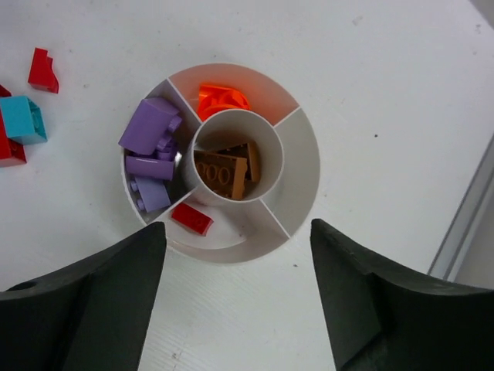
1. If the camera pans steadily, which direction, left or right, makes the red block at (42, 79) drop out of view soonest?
right
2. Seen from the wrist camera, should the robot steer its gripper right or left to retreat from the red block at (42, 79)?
right
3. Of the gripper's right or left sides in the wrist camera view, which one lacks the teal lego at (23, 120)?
right
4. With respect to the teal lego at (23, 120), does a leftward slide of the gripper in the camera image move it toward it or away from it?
toward it
